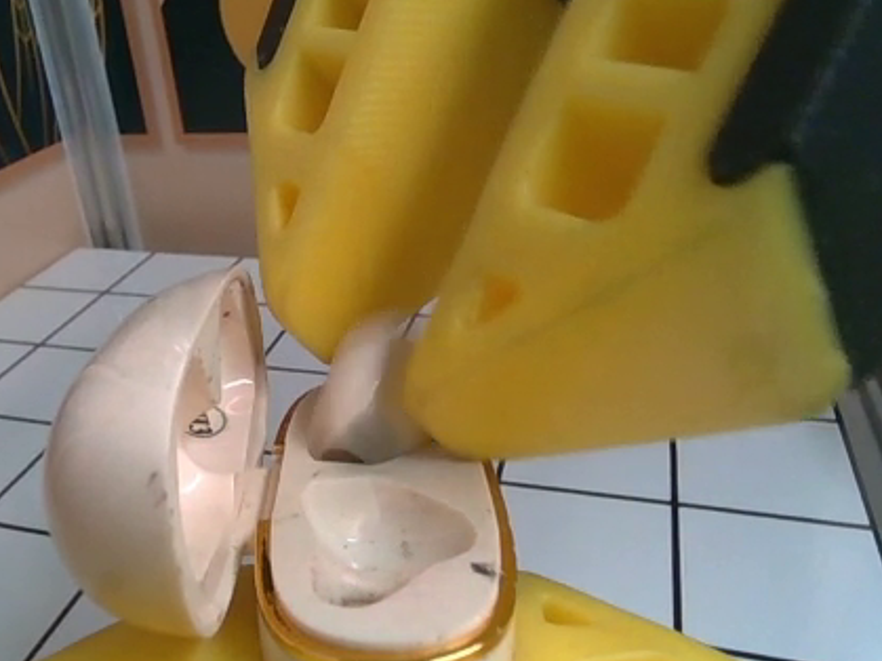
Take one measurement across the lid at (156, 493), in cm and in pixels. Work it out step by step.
True size ≈ 3.0 cm
Opposite edges: (156, 297), (156, 630)
Size in the image = 630 - 297 = 333 px
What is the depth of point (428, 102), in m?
0.096
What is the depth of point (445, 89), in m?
0.097
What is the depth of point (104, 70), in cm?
84.9
